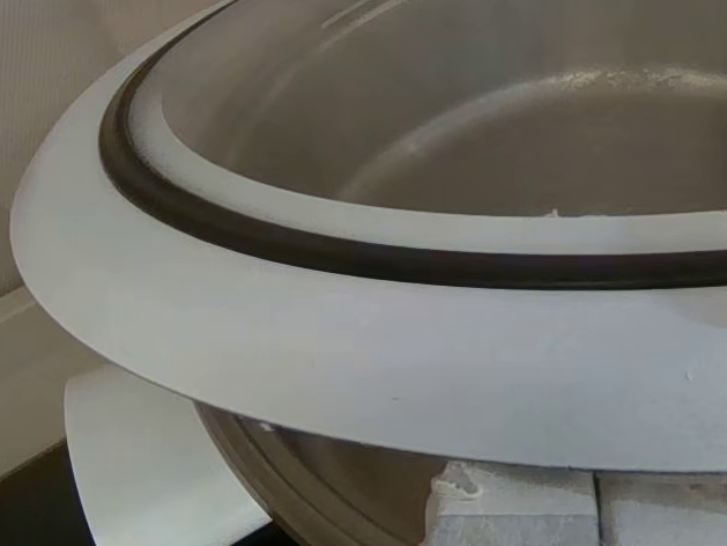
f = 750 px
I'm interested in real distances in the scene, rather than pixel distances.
What's the distance between the point at column 183, row 7 and the point at column 75, row 2? Use a full sentence. The Euclidean distance from the point at column 183, row 7 to the point at column 75, row 2 measures 4 cm.
Find the real distance, not the image one, between the point at column 22, row 27 and the point at column 106, row 404. Reply in plain English. Straight-line distance, the point at column 22, row 27 to the point at column 106, row 404: 17 cm.
From the camera's point of view, which is nearer: the point at column 106, row 404 or the point at column 22, row 27? Use a full sentence. Depth-wise, of the point at column 106, row 404 and the point at column 22, row 27, the nearer is the point at column 106, row 404.
Could you tell me how far apart the point at column 145, row 532 and the point at column 168, row 491 really are? Use a full sentence. Measured point to point, the point at column 145, row 532 and the point at column 168, row 491 are 1 cm apart.
how about the point at column 75, row 2, is it farther than 20 cm from the camera
(yes/no) Yes.
For this photo, is the point at column 183, row 7 or the point at column 168, row 491 closer to the camera? Use a full sentence. Measured from the camera, the closer of the point at column 183, row 7 and the point at column 168, row 491 is the point at column 168, row 491.
Along the viewing direction, how far away is the point at column 145, row 532? Use a full sentence. The point at column 145, row 532 lies at roughly 21 cm from the camera.
